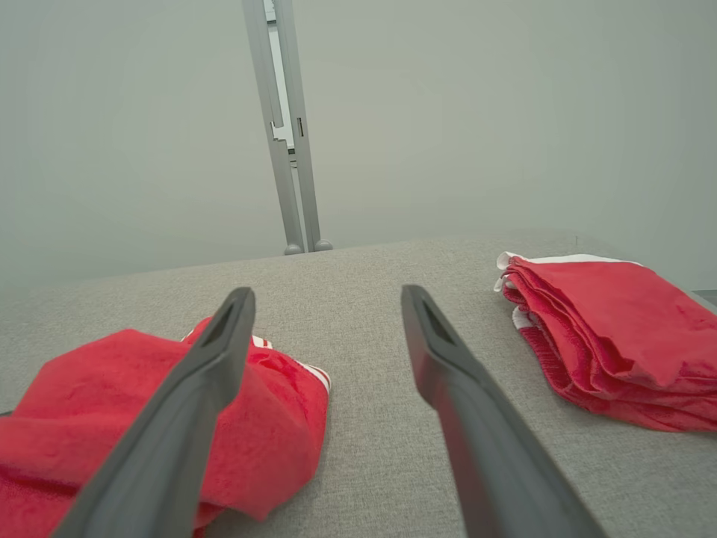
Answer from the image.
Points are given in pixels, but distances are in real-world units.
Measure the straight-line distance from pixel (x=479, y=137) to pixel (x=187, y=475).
That's roughly 777 millimeters.
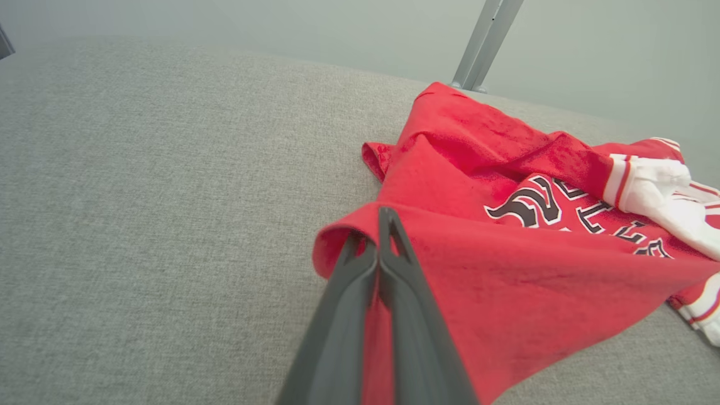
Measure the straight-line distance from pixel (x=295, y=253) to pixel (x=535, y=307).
That's roughly 134 millimeters.
